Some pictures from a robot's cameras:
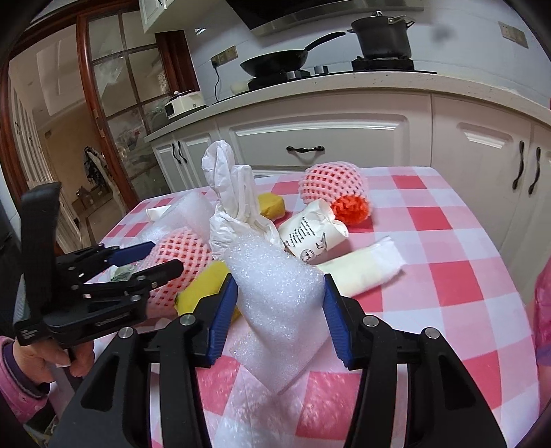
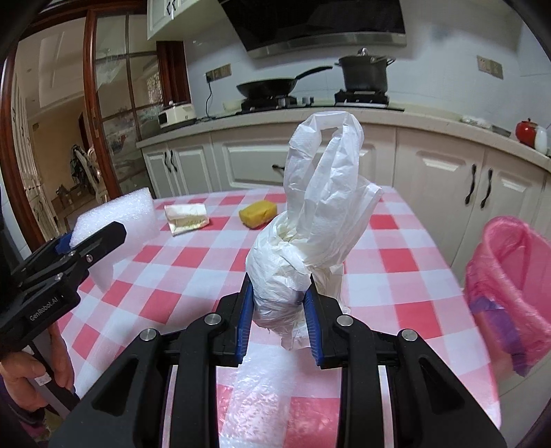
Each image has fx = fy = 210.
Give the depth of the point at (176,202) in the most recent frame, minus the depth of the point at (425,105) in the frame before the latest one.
24.9 centimetres.
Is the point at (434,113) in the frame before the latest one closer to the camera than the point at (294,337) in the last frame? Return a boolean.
False
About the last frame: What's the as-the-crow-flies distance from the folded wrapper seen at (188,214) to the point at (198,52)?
162.2 centimetres.
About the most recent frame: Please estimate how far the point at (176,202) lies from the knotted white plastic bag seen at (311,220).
58.4 centimetres.
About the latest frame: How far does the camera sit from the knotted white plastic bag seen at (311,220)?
9.8 centimetres.
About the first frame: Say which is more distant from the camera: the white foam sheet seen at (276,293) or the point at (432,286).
The point at (432,286).
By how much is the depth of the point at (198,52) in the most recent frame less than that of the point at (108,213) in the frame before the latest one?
107.3 centimetres.
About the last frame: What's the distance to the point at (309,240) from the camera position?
10.0 centimetres.
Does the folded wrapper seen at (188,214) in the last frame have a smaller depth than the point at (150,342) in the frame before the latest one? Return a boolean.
False
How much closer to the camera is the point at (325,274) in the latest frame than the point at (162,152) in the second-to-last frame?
104.0 centimetres.
